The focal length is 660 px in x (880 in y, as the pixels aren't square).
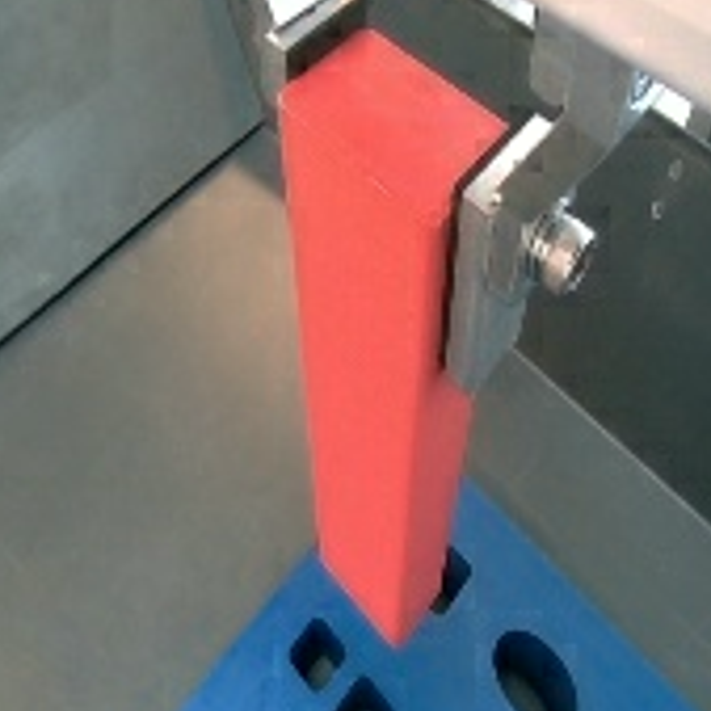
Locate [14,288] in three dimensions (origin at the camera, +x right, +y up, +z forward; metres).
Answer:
(-0.251, 0.037, 0.486)

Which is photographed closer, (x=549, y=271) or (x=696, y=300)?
(x=549, y=271)

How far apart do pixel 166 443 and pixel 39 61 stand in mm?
242

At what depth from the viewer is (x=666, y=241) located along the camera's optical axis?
0.36 metres

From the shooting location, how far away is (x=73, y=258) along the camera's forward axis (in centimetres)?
50.7

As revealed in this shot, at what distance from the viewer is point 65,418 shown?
44.9 centimetres

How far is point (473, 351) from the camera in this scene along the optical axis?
0.12 m

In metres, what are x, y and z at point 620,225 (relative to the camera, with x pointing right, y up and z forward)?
(0.153, 0.056, 0.379)

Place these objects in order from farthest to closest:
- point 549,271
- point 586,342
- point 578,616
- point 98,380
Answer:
point 98,380 > point 586,342 > point 578,616 > point 549,271

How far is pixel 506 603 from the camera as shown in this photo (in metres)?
0.33

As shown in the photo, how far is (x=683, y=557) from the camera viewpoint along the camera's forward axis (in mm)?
395

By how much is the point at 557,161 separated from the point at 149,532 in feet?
1.17

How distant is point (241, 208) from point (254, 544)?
0.23m

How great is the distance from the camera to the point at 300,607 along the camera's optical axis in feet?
1.10

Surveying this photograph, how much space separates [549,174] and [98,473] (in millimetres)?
387

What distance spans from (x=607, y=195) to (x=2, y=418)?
40.8 cm

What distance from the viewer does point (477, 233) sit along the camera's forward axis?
0.11m

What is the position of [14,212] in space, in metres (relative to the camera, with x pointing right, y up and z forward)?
(-0.250, 0.078, 0.487)

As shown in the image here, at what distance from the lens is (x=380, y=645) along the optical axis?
323mm

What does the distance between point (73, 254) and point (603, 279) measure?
383 mm

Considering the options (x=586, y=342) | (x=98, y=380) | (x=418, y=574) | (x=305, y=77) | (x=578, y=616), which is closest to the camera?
(x=305, y=77)

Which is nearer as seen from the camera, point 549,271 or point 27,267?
point 549,271

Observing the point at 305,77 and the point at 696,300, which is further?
the point at 696,300
